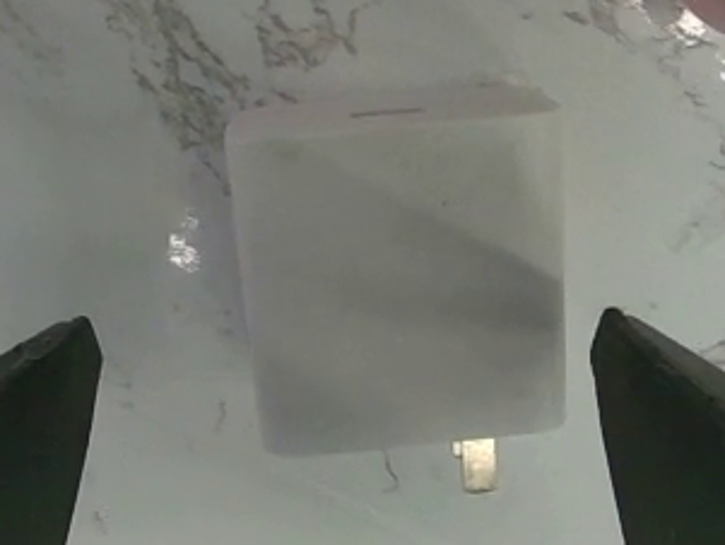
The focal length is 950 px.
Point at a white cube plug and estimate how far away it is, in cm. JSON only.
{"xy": [403, 264], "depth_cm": 15.1}
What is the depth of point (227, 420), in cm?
19.1
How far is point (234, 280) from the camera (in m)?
0.183
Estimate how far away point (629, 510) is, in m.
0.132
